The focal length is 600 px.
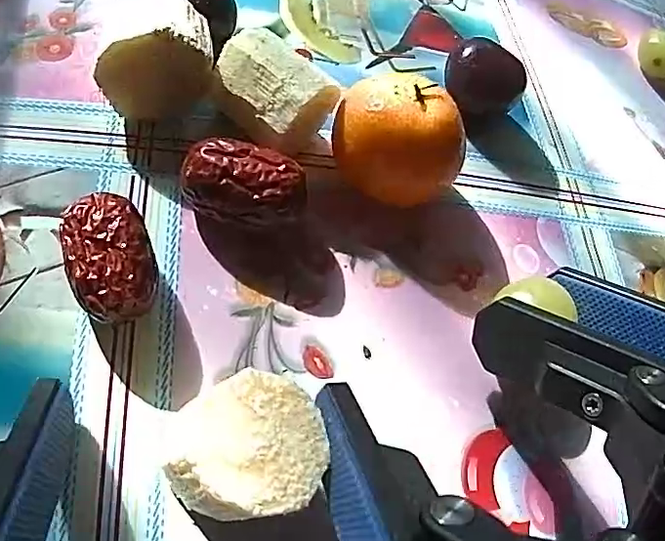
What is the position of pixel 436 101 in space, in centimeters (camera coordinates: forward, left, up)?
(14.8, -2.8, 4.2)

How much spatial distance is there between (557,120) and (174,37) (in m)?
0.145

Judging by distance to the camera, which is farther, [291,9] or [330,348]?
[291,9]

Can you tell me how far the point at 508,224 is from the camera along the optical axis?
0.179 metres

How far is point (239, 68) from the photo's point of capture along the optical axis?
146 millimetres

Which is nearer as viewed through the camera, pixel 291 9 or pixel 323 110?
pixel 323 110

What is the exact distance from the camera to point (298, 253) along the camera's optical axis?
151 millimetres

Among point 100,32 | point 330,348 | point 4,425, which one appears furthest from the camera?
point 100,32

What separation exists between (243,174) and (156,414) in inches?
2.24

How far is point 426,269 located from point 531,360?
0.144 feet

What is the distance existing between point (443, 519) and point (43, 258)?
0.341 feet

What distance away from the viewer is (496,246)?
173 millimetres

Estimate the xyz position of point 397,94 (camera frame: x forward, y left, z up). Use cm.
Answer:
(14.7, -1.8, 4.3)

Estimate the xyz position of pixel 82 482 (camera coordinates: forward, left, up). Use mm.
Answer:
(110, 49, -44)

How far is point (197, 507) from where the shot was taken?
101 mm

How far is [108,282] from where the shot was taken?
0.115 meters

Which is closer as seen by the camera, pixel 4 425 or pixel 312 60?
pixel 4 425

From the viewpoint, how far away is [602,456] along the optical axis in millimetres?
152

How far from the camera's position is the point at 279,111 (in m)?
0.145

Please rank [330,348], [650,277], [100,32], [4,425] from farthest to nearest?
[650,277], [100,32], [330,348], [4,425]

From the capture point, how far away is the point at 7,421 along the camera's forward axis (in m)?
0.110

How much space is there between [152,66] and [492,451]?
128 millimetres

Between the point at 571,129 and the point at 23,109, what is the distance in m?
0.189
